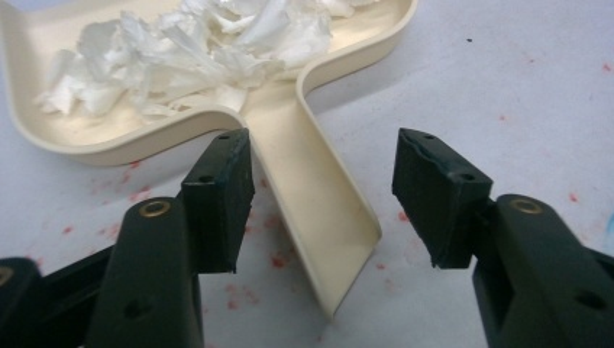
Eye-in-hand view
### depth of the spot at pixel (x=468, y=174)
About 74 mm

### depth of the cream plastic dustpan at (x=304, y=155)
About 131 mm

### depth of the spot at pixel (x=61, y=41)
About 151 mm

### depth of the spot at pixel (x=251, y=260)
About 116 mm

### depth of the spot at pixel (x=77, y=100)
About 139 mm

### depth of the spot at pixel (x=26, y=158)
About 129 mm

